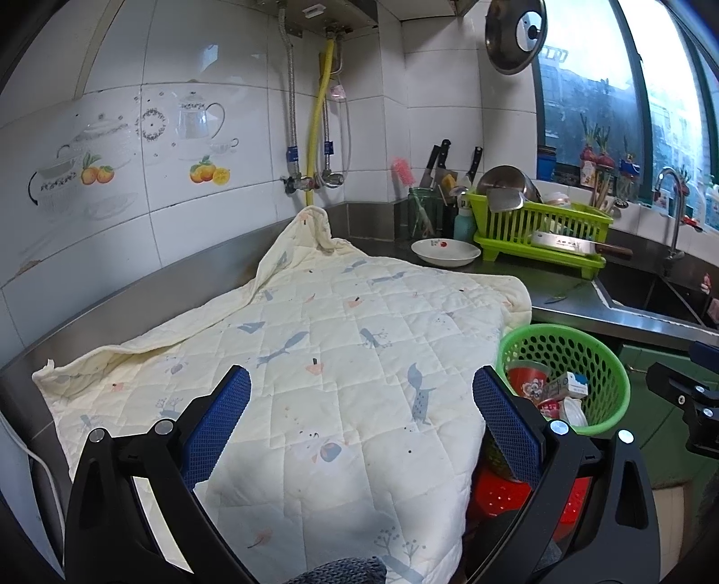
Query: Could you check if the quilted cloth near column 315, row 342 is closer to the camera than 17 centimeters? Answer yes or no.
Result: no
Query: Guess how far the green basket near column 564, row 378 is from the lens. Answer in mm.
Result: 396
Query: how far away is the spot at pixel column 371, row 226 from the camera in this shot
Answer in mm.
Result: 884
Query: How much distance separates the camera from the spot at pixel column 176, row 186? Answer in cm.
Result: 40
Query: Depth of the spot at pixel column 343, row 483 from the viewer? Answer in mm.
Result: 202
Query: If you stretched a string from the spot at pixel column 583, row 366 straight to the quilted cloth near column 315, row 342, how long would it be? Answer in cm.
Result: 52
